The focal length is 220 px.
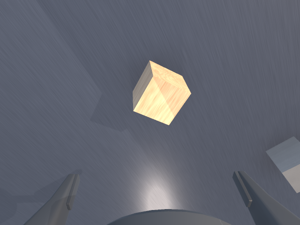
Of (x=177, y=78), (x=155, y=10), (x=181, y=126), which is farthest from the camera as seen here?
(x=181, y=126)

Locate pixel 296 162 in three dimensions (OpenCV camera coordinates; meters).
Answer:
(0.177, 0.061, 0.273)

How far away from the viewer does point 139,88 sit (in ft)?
0.711

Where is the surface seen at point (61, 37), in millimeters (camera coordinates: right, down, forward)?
(-84, -71, 202)

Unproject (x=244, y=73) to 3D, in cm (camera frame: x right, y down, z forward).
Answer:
(10.1, -4.2, 23.9)

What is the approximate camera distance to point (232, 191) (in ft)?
1.151

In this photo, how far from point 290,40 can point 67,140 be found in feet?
0.888

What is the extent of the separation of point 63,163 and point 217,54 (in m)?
0.235

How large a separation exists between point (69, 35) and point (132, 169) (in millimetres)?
193

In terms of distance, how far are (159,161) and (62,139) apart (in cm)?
13.3

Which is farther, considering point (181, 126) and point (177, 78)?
point (181, 126)

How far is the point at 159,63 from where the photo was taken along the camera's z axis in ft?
0.736

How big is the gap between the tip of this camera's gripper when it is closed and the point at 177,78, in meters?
0.104

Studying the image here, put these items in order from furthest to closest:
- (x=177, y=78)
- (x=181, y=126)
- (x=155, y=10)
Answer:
(x=181, y=126)
(x=177, y=78)
(x=155, y=10)

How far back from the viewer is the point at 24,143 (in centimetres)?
26.6

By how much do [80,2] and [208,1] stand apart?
11.4cm

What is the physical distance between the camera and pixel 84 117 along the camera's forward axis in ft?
0.828

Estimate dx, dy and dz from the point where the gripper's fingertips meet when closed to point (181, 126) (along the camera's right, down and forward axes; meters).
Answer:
(0.035, -0.027, 0.118)

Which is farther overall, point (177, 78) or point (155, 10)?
point (177, 78)

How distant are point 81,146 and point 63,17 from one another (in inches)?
6.12

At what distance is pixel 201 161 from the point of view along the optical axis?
0.309 meters

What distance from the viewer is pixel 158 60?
0.732 ft

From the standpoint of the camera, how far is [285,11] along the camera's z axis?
0.681 ft

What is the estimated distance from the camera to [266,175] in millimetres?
335
